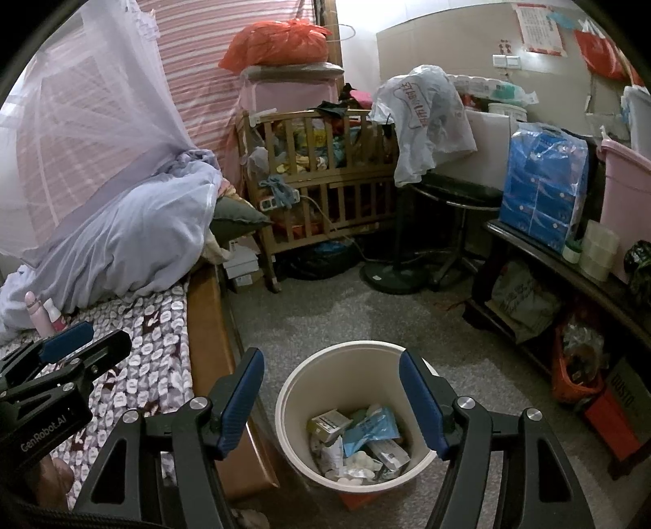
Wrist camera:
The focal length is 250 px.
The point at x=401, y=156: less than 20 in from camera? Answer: No
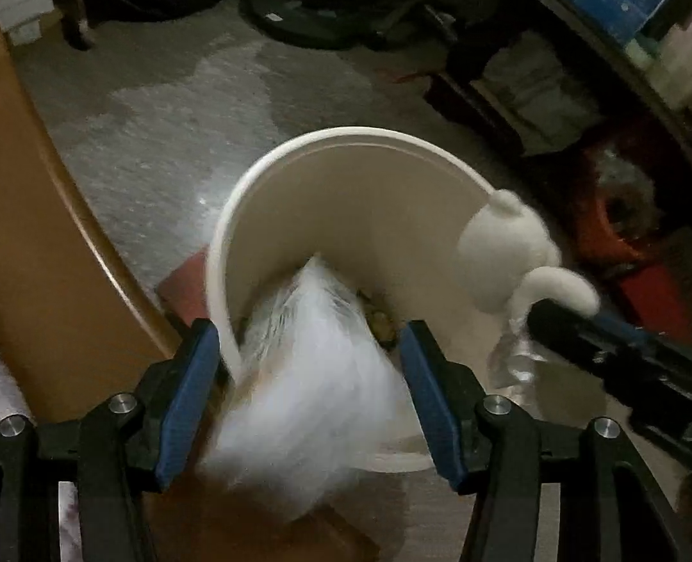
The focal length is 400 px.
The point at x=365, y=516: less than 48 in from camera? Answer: Yes
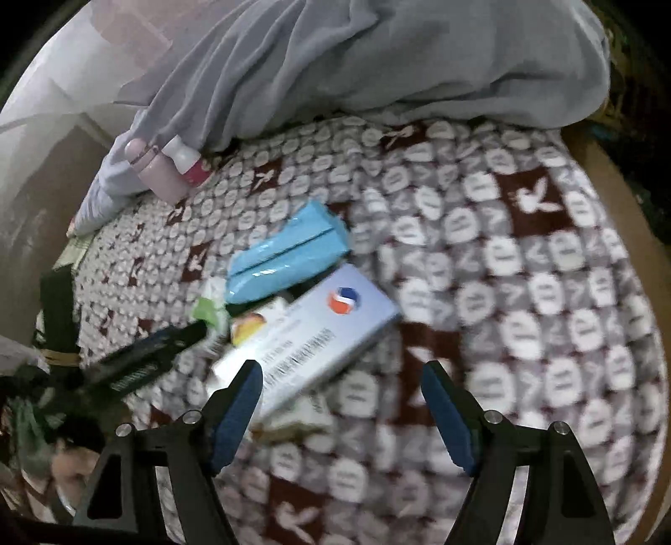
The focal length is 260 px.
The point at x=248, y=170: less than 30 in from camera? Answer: Yes
